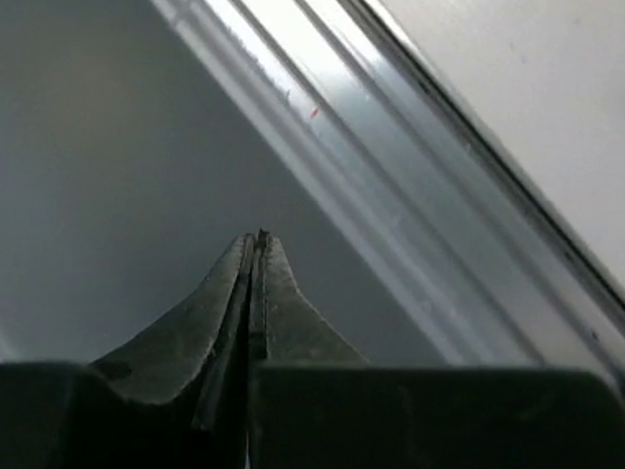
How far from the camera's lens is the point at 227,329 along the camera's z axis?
0.09m

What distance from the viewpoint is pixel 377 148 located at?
342mm

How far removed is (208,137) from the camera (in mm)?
392

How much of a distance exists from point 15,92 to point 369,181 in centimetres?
28.4

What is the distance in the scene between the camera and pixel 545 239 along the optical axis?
32.1cm

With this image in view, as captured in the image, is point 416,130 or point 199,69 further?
point 199,69

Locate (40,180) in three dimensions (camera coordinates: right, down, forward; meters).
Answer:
(-0.210, -0.042, 0.487)

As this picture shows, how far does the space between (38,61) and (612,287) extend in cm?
38.5

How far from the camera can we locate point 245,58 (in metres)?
0.36

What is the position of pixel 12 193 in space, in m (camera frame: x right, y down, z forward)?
(-0.244, -0.033, 0.511)

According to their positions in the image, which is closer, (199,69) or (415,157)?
(415,157)

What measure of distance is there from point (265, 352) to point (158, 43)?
339mm

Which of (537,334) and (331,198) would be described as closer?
(537,334)

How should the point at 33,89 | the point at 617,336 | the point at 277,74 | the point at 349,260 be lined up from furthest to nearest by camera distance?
the point at 33,89 > the point at 349,260 > the point at 277,74 > the point at 617,336

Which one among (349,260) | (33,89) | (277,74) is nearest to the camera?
(277,74)

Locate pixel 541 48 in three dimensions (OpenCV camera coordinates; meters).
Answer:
(0.102, -0.083, 0.286)

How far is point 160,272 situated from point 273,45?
195mm

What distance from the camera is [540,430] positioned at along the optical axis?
0.03 meters

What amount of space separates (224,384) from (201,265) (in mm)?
404

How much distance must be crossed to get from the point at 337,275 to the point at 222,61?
142 mm

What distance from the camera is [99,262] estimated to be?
491 millimetres

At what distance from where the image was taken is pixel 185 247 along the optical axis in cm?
44.0

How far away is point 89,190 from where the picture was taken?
46.4cm
